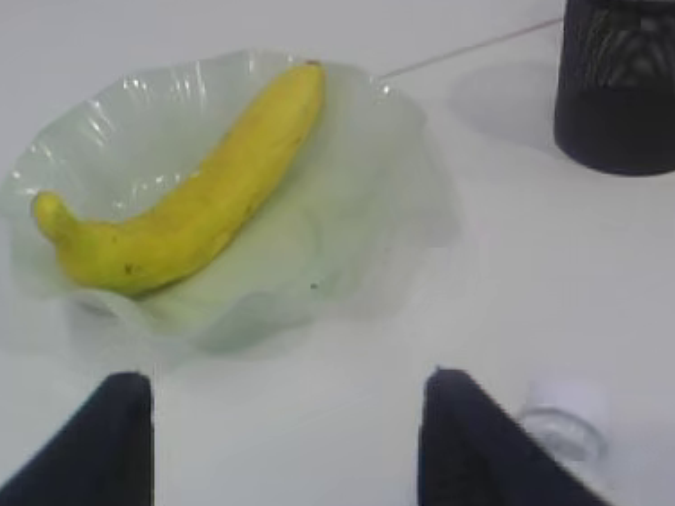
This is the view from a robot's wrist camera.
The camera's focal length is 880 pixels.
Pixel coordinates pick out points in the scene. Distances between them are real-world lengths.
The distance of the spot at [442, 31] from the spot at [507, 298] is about 0.258 m.
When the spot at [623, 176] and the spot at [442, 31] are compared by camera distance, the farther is the spot at [442, 31].
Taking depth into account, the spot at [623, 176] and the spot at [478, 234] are 0.090 m apart.
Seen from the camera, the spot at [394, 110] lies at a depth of 0.465 m.
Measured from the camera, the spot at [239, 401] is 0.394 m away.
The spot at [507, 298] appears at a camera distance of 0.429 m.
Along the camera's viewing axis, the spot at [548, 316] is 0.419 m out.
